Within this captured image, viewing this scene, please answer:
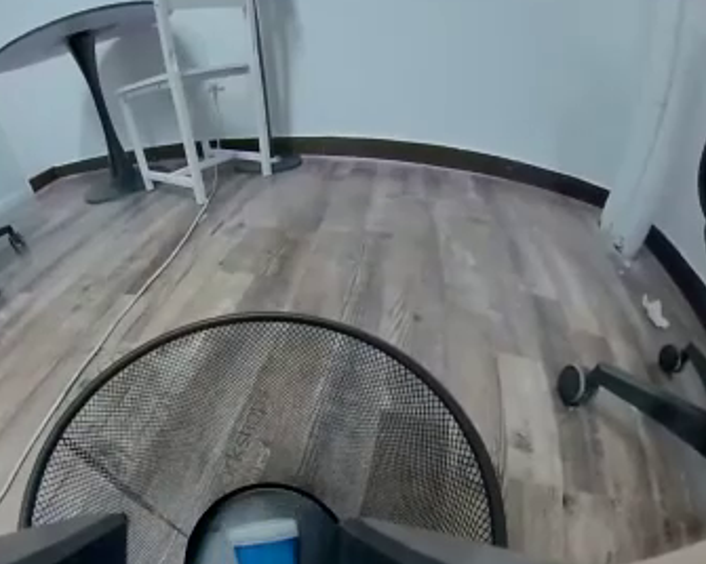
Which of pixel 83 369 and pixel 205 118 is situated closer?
pixel 83 369

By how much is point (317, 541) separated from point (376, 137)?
1.514 meters

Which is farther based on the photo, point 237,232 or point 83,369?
point 237,232

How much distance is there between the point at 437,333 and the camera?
618 millimetres

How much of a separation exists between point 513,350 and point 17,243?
156.5cm

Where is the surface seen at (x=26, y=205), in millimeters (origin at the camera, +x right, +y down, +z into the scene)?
(-1760, -584, 1195)

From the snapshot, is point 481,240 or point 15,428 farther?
point 481,240

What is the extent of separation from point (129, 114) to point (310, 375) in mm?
1284

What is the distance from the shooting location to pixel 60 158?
1.517 metres

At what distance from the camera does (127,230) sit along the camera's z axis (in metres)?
0.865

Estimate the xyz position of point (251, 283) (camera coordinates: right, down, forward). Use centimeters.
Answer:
(-21.4, -0.3, 67.1)

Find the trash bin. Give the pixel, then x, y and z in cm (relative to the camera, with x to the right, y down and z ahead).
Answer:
(186, 426), at (-22.6, 20.3, 37.2)

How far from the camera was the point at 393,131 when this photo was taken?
1.457 metres

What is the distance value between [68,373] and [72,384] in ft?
0.112

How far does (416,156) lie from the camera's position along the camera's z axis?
1502 mm

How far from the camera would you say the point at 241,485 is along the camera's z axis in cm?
32.3

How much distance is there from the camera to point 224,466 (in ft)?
1.107

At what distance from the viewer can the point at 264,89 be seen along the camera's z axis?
4.501 feet
